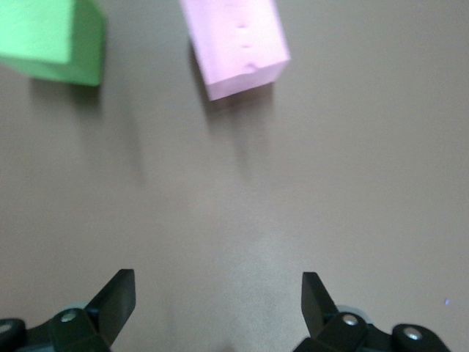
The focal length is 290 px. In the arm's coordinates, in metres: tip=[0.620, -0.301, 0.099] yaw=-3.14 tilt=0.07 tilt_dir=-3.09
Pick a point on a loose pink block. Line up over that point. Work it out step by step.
Loose pink block: at (234, 44)
Where the gripper would land: (218, 236)
Error right in the image ≈ 0.015 m
Error up in the image ≈ 0.152 m
Image right, in the arm's axes = (cos(yaw), sin(yaw)) = (cos(-3.14), sin(-3.14)) = (-1.000, -0.002)
Image up, in the arm's axes = (-sin(yaw), cos(yaw)) = (0.002, -1.000)
Move = error right · image right + error up · image up = 0.015 · (-1.000, -0.002) + 0.152 · (0.002, -1.000) = (-0.015, -0.152) m
Goal = tip + move = (0.620, -0.301) + (-0.015, -0.152) = (0.605, -0.453) m
Distance to move = √((-0.015)² + (-0.152)²) = 0.153 m
Lined up before the move (within 0.02 m)? 0.153 ≥ 0.02, so no
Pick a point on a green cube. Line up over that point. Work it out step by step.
Green cube: at (51, 37)
Where the gripper would land: (218, 236)
Error right in the image ≈ -0.106 m
Error up in the image ≈ 0.155 m
Image right, in the arm's axes = (cos(yaw), sin(yaw)) = (cos(-3.14), sin(-3.14)) = (-1.000, -0.002)
Image up, in the arm's axes = (-sin(yaw), cos(yaw)) = (0.002, -1.000)
Move = error right · image right + error up · image up = -0.106 · (-1.000, -0.002) + 0.155 · (0.002, -1.000) = (0.106, -0.155) m
Goal = tip + move = (0.620, -0.301) + (0.106, -0.155) = (0.726, -0.456) m
Distance to move = √(0.106² + (-0.155)²) = 0.188 m
Lined up before the move (within 0.02 m)? 0.188 ≥ 0.02, so no
